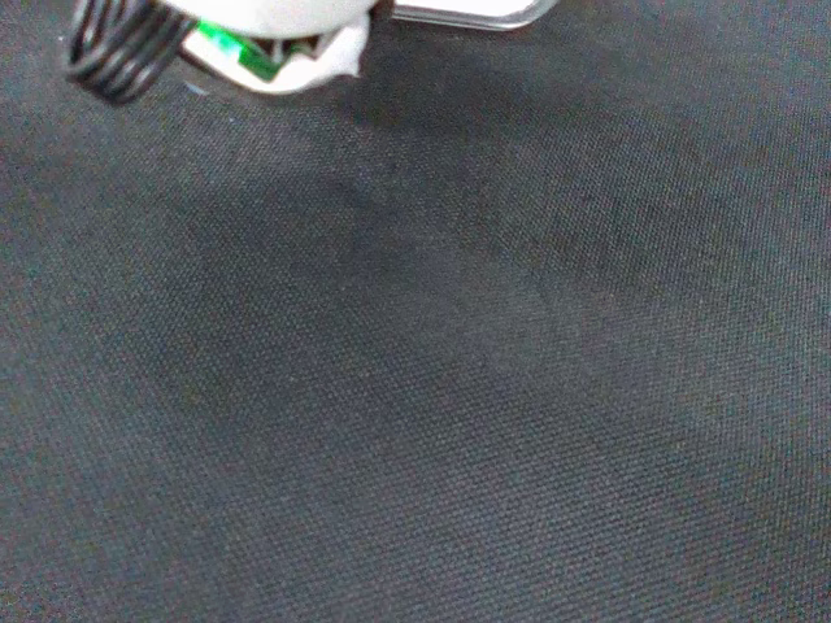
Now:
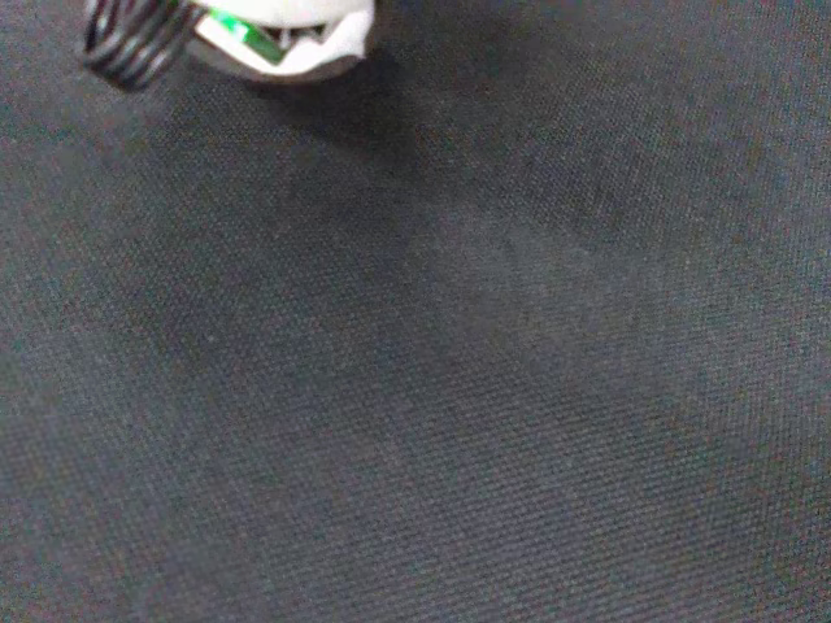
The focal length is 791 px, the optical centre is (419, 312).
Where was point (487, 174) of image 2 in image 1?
[521, 227]
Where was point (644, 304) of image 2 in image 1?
[665, 339]
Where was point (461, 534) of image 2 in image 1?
[517, 544]
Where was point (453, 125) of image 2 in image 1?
[489, 184]
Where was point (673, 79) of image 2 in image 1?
[679, 139]
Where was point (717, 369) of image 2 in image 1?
[731, 395]
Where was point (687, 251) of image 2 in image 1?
[700, 291]
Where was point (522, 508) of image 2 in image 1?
[569, 520]
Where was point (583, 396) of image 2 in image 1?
[616, 422]
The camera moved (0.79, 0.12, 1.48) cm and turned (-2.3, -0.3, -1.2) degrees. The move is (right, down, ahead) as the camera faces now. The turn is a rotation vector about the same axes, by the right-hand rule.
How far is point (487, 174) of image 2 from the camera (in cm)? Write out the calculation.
In image 1: (521, 227)
Lens distortion: small
Corrected for the turn = (521, 227) rotated by (2.3, 0.3, 1.2) degrees = (528, 197)
Parallax in x = 528 − 487 = 41 px
Pixels from centre = 528 − 419 = 109 px
Depth = (focal length × move right − pixels from centre × move ahead) / parallax = (791 × 0.79 − 109 × 1.48) / 41 = (624.89 − 161.32) / 41 = 463.57 / 41 = 11.3 cm
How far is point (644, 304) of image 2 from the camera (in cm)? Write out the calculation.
In image 1: (665, 339)
Lens distortion: small
Corrected for the turn = (665, 339) rotated by (2.3, 0.3, 1.2) degrees = (669, 312)
Parallax in x = 669 − 644 = 25 px
Pixels from centre = 669 − 419 = 250 px
Depth = (focal length × move right − pixels from centre × move ahead) / parallax = (791 × 0.79 − 250 × 1.48) / 25 = (624.89 − 370) / 25 = 254.89 / 25 = 10.2 cm
